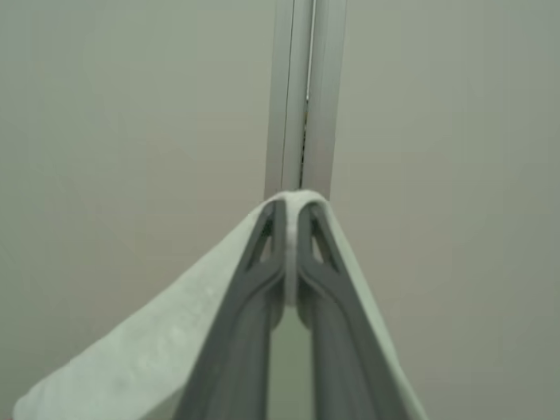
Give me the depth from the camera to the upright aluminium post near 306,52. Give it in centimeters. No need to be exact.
40 cm
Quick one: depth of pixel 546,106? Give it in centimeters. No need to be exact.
35 cm
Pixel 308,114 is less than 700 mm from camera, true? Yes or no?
Yes
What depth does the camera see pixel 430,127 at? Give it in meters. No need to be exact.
0.38 m
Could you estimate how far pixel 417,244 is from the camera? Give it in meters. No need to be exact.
0.39 m
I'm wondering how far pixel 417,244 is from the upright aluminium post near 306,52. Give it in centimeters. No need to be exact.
23 cm
